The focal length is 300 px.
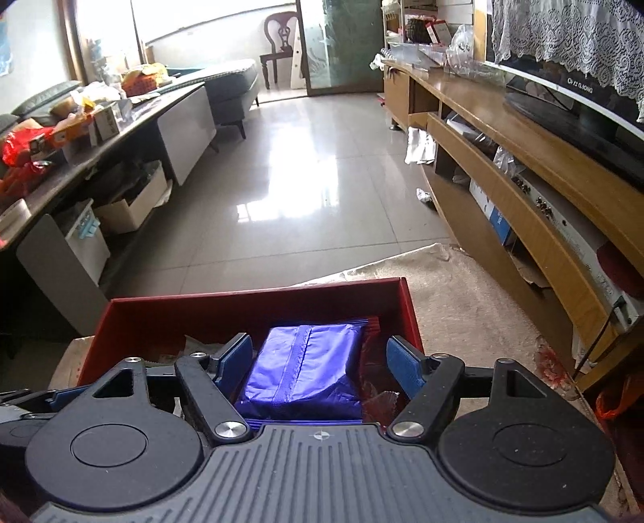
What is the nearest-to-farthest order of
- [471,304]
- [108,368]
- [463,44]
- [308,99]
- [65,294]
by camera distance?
1. [108,368]
2. [471,304]
3. [65,294]
4. [463,44]
5. [308,99]

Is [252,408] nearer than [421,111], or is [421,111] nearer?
[252,408]

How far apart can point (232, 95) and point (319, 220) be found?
3.265 ft

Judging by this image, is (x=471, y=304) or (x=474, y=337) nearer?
(x=474, y=337)

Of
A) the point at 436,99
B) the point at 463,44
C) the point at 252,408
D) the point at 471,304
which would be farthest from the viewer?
the point at 436,99

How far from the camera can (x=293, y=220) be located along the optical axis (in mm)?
920

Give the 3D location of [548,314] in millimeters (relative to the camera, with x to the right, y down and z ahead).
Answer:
(416, 79, 432)

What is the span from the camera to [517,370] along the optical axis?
0.246ft

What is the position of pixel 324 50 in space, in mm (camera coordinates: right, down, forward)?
(18, -1851, 2022)

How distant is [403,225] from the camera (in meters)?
0.848

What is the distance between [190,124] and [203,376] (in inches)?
49.68

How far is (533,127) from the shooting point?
0.407 metres

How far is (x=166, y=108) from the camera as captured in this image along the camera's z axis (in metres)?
0.836

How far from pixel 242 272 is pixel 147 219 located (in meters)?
0.350

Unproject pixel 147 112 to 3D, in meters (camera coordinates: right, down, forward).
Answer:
(-0.611, -0.554, 0.813)

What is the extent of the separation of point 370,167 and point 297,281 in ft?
2.118

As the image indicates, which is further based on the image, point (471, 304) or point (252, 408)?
point (471, 304)

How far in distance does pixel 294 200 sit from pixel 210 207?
12.44 inches

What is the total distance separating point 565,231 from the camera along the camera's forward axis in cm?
31.0

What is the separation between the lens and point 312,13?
5.718 feet

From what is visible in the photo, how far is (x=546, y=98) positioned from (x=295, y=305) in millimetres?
908

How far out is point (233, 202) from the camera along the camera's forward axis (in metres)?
1.044

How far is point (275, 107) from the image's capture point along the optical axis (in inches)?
80.42
